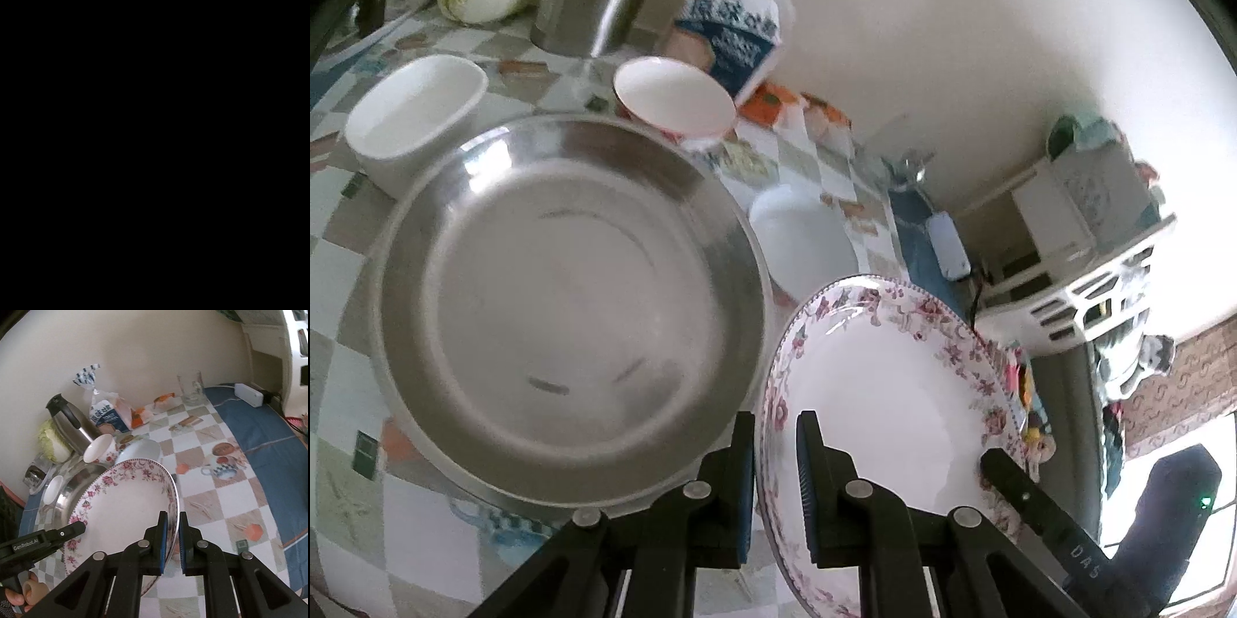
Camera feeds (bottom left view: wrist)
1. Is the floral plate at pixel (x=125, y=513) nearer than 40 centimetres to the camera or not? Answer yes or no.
yes
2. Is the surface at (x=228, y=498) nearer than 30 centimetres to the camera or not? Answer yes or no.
yes
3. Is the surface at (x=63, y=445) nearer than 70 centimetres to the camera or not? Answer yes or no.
yes
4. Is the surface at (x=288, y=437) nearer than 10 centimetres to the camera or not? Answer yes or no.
no
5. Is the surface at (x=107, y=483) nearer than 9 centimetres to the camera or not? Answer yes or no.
no
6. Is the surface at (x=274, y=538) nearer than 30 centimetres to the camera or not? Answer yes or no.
yes
